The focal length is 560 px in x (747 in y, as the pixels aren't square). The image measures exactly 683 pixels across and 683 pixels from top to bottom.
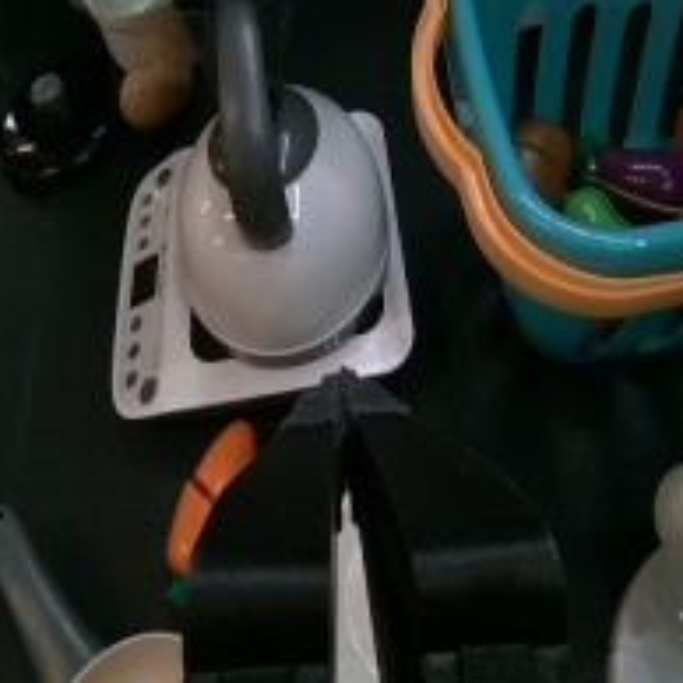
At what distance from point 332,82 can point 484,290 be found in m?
0.18

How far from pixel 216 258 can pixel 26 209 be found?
24.4 centimetres

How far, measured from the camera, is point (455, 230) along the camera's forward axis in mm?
360

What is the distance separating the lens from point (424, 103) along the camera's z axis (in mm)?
239

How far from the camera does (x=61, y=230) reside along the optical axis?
0.41 metres

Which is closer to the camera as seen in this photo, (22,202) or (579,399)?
(579,399)

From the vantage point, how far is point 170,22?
1.353 feet

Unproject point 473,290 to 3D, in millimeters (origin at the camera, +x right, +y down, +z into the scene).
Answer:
(80, -23, 341)

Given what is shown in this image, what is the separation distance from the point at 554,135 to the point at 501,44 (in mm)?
50

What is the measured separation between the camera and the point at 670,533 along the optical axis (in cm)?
23.0

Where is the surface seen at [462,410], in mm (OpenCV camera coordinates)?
(67, 29, 311)

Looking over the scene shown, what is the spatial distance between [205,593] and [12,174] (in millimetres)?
445

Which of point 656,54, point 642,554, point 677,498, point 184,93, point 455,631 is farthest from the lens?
point 184,93

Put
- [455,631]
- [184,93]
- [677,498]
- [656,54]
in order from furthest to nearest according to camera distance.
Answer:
[184,93] → [656,54] → [677,498] → [455,631]

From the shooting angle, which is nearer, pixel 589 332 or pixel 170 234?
pixel 589 332

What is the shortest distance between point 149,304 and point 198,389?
0.06 meters

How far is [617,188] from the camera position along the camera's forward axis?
12.71 inches

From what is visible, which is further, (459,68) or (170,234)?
(170,234)

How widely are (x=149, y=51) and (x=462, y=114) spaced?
11.00 inches

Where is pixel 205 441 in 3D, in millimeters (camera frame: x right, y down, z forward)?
(-79, 44, 321)

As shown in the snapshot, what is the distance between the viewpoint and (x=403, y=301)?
307 millimetres

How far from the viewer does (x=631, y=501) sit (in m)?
0.28

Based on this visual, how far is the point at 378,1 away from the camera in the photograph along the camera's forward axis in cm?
46.8
